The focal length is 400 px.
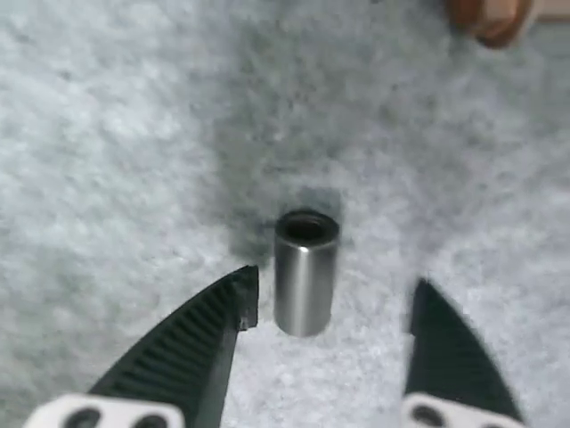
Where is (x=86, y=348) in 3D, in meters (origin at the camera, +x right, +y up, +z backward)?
(-0.072, -0.047, -0.141)

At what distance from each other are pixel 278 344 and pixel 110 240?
68 mm

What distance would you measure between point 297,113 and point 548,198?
7.8cm

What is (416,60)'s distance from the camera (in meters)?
0.10

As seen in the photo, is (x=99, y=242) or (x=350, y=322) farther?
(x=350, y=322)

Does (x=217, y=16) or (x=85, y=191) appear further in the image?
(x=85, y=191)

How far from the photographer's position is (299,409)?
0.17 meters

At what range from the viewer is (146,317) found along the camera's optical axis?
0.14 meters

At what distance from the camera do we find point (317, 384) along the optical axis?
6.22 inches

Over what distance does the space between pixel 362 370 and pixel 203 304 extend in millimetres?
78

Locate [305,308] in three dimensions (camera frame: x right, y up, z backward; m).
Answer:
(0.003, -0.028, -0.118)

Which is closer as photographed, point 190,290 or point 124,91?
point 124,91

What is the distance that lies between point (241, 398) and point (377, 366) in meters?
0.06

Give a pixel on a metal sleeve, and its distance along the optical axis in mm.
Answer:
(305, 268), 108 mm

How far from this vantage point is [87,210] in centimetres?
11.3

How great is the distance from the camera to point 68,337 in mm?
138

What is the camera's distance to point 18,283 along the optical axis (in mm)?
125

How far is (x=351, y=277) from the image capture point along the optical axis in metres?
0.13
